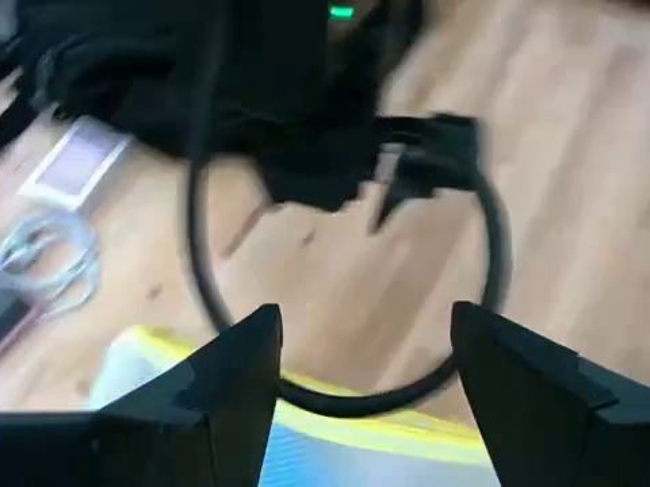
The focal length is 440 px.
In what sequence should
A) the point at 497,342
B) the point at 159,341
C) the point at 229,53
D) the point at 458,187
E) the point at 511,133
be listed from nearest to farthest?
the point at 497,342
the point at 229,53
the point at 458,187
the point at 159,341
the point at 511,133

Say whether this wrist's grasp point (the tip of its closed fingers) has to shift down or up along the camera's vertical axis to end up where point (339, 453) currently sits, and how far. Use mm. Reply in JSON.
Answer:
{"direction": "down", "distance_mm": 124}

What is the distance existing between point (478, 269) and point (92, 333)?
0.344 meters

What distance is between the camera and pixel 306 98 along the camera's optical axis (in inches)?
5.94

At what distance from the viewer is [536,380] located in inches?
2.75

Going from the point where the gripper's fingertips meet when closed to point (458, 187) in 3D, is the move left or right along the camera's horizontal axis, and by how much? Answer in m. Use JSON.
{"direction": "right", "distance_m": 0.065}

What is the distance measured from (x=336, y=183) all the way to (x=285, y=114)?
0.061 meters

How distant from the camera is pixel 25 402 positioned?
1.175ft

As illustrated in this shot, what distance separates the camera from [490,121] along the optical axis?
457 mm

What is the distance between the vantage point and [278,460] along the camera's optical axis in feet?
0.961

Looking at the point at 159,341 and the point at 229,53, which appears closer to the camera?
the point at 229,53

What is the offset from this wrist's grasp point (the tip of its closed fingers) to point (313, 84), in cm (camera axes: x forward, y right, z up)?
(3.9, -1.6, 7.4)

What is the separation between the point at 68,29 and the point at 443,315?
0.443 m

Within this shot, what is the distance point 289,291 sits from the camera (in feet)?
1.279

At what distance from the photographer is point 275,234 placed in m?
0.413

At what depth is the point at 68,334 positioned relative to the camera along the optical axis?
38.0 centimetres

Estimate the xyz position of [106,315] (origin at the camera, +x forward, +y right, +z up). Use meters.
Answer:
(0.386, -0.192, -0.064)

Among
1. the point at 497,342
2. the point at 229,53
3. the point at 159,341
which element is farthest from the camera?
the point at 159,341

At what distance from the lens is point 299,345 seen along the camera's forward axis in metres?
0.370

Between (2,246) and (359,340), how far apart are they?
347mm

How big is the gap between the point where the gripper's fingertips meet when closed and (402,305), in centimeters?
28.0

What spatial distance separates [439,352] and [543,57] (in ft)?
1.188

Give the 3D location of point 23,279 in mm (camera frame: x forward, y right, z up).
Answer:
(400, -274, -33)

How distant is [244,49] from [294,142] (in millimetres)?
71

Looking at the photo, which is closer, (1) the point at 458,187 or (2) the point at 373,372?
(1) the point at 458,187

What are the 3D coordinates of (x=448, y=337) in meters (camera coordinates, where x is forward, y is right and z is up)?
(0.368, 0.105, -0.079)
